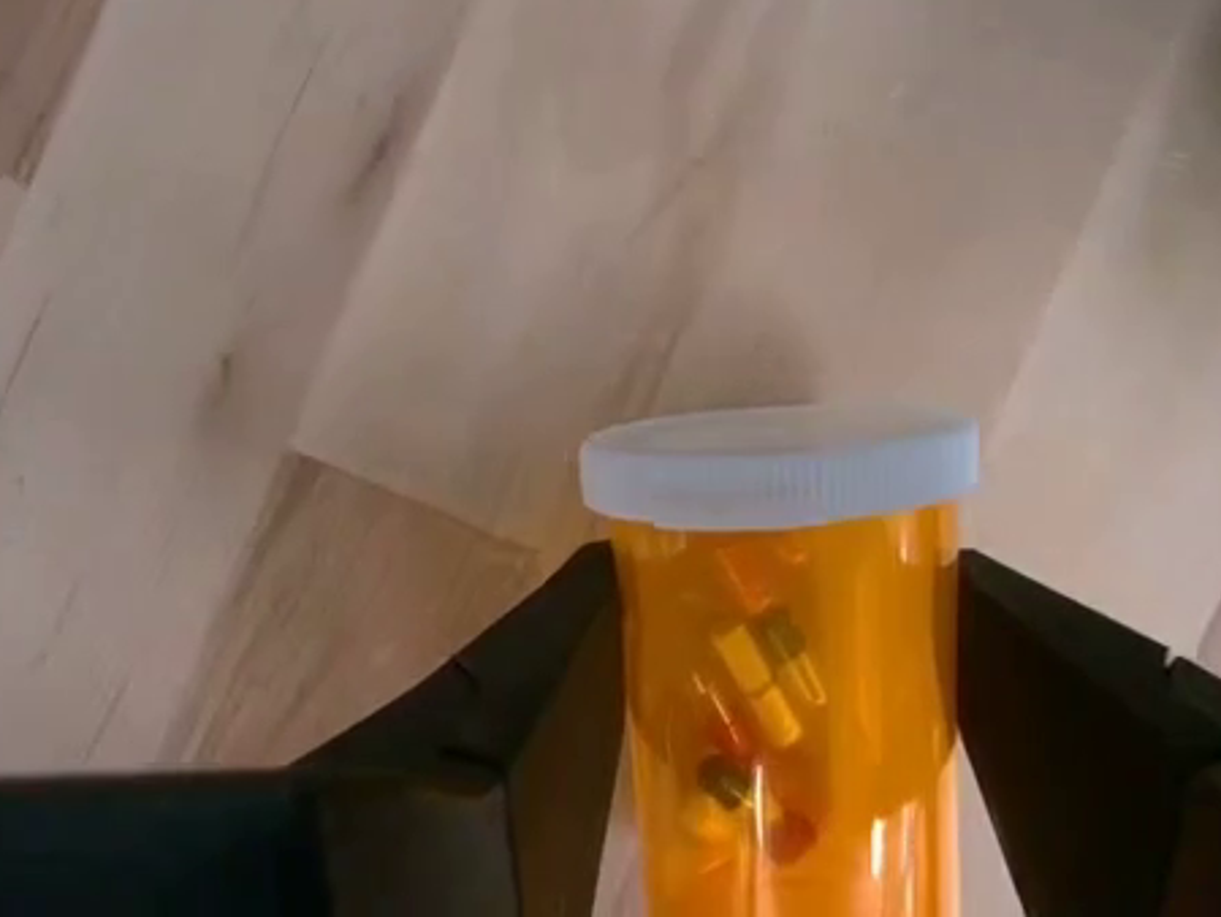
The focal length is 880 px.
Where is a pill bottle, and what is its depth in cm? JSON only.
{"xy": [780, 508], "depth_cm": 8.0}
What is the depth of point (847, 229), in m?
0.123
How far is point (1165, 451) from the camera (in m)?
0.129
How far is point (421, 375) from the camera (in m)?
0.120
